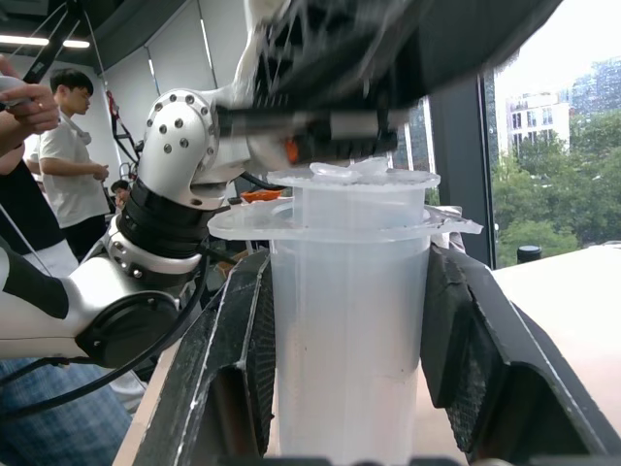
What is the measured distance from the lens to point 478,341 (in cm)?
6.3

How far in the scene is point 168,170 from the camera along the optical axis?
22.3 centimetres

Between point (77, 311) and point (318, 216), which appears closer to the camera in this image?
point (318, 216)

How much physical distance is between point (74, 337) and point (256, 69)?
0.21 metres

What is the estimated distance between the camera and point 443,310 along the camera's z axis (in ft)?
0.24

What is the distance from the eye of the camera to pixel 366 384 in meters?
0.09

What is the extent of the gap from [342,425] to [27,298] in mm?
217

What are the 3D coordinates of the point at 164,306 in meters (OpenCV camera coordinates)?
(-0.096, 0.050, 0.258)

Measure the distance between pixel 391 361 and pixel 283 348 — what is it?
2.4 centimetres

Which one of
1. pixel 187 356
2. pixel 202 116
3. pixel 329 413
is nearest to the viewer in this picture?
pixel 187 356

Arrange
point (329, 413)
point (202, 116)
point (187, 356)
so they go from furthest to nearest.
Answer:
1. point (202, 116)
2. point (329, 413)
3. point (187, 356)

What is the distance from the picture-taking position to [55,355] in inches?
9.77

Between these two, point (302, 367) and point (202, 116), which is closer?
point (302, 367)

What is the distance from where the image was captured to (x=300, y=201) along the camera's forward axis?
7.9cm

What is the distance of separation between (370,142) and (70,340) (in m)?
0.23

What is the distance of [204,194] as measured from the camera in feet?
0.81

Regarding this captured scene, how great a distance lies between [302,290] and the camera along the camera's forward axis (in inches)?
3.19

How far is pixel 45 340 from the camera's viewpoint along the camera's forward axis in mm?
234

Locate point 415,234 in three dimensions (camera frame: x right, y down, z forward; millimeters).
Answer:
(23, 0, 78)

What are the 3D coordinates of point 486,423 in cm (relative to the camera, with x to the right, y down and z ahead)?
(3.0, 3.2, 6.2)

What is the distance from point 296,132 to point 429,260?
6.7cm

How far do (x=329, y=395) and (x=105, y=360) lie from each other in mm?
217
